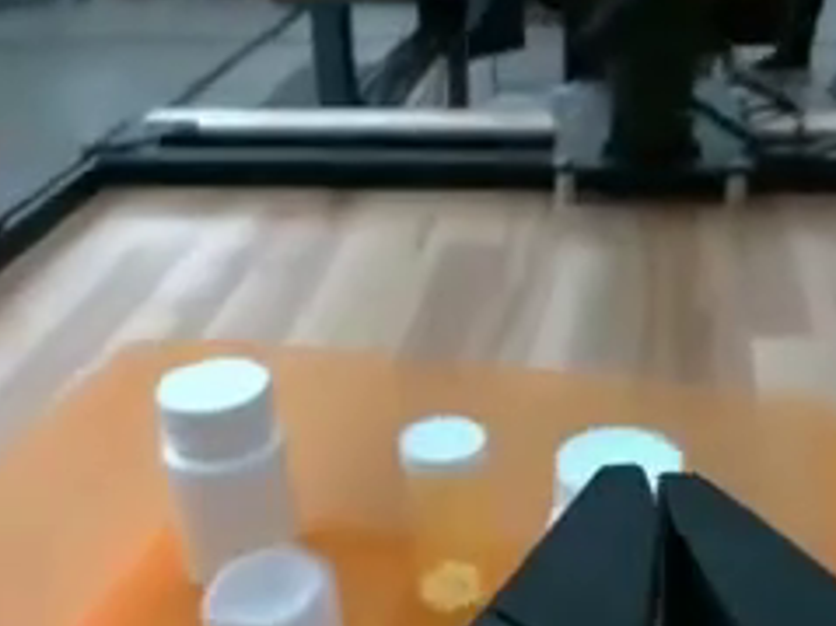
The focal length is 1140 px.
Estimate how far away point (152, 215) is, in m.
0.730
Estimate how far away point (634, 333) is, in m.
0.566
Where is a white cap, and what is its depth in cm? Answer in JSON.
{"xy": [215, 396], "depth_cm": 36.3}
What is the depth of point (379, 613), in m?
0.379
